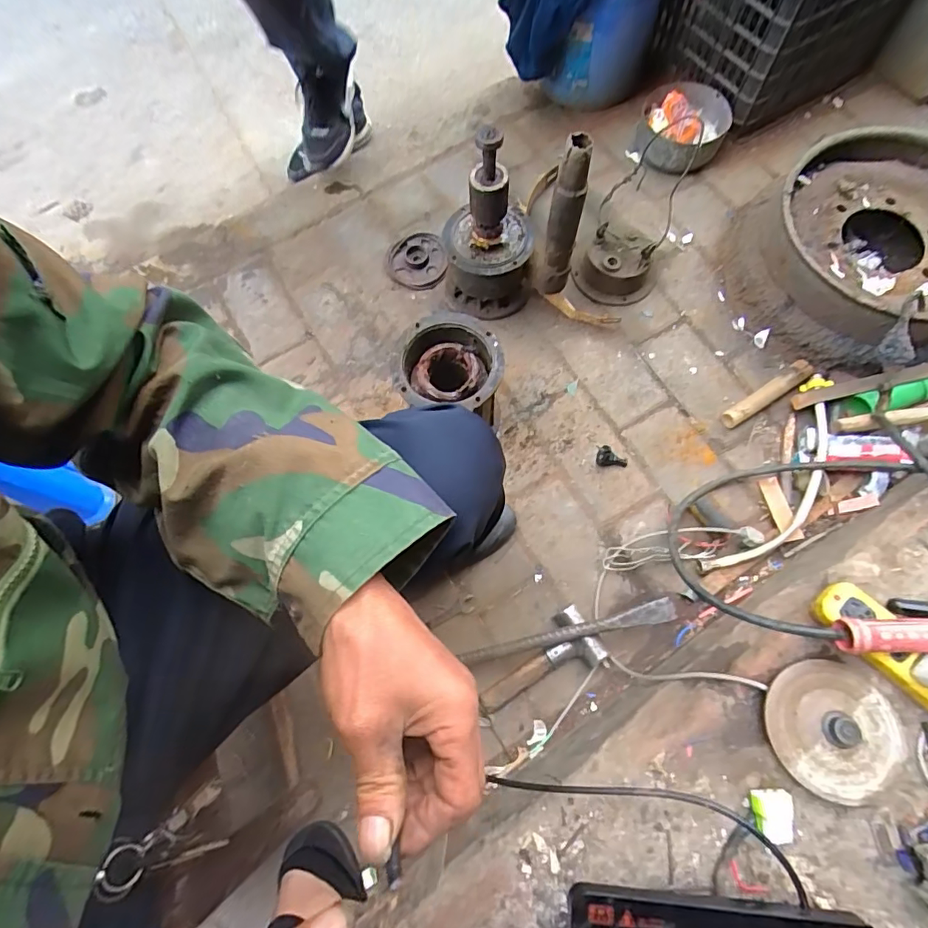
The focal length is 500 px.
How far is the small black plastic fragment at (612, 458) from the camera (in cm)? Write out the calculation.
Edge pixels: (595, 462), (627, 462)
True size ≈ 5.6 cm
Apparent size = 627 - 595 = 32 px
Depth = focal length × true size / apparent size = 500 × 5.6 / 32 = 87.5 cm
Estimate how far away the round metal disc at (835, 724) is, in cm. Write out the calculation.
Edge pixels: (835, 661), (835, 804)
True size ≈ 16.2 cm
Apparent size = 804 - 661 = 143 px
Depth = focal length × true size / apparent size = 500 × 16.2 / 143 = 56.6 cm
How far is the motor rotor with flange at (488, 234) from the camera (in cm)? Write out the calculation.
Edge pixels: (482, 127), (496, 320)
True size ≈ 32.4 cm
Apparent size = √((496 - 482)² + (320 - 127)²) = 194 px
Depth = focal length × true size / apparent size = 500 × 32.4 / 194 = 83.5 cm
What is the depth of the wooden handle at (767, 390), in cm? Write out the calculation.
Edge pixels: (723, 425), (810, 364)
True size ≈ 18.7 cm
Apparent size = √((810 - 723)² + (425 - 364)²) = 106 px
Depth = focal length × true size / apparent size = 500 × 18.7 / 106 = 88.2 cm
